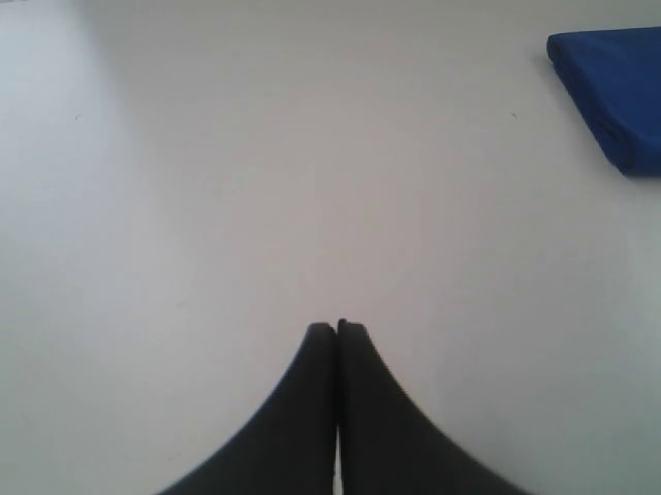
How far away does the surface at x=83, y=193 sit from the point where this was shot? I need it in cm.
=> Depth: 35.9 centimeters.
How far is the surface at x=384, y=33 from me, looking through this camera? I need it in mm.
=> Roughly 516 millimeters.
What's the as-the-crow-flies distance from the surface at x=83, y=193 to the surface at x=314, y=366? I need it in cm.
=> 31.9 centimeters
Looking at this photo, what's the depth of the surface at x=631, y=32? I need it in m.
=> Its depth is about 0.433 meters.
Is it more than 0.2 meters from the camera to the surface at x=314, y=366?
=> no
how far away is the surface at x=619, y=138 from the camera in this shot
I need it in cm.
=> The camera is 33.6 centimeters from the surface at x=619, y=138.
